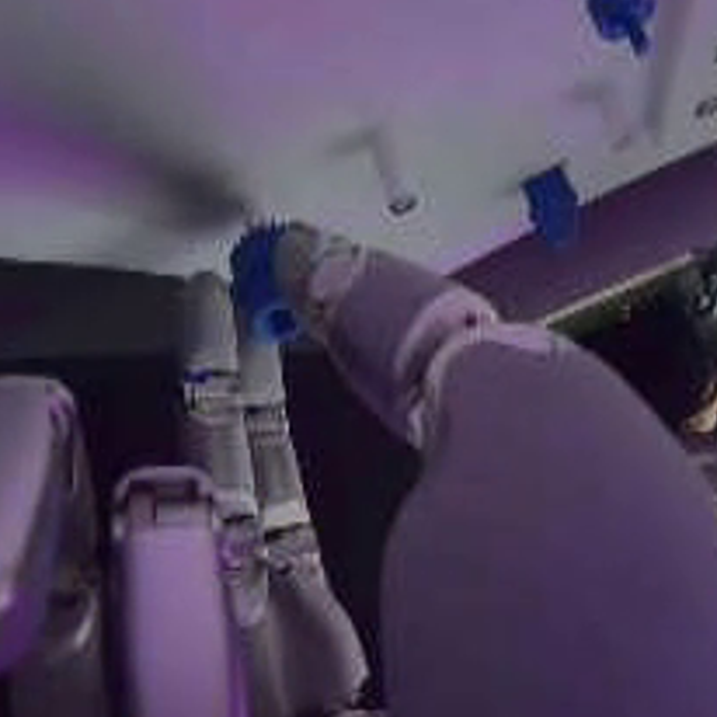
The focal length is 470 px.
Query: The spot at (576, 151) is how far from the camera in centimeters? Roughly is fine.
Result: I'd estimate 18 centimetres.
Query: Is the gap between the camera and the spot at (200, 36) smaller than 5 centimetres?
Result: no
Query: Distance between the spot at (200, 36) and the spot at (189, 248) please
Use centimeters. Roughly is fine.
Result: ~7 centimetres
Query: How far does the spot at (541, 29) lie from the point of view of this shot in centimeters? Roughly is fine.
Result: Looks like 11 centimetres.
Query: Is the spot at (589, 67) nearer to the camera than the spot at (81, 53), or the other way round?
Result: Looks like the spot at (81, 53).
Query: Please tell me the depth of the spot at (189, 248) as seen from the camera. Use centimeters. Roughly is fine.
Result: Close to 15 centimetres.
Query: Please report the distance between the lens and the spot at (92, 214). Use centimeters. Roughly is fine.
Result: The depth is 11 centimetres.
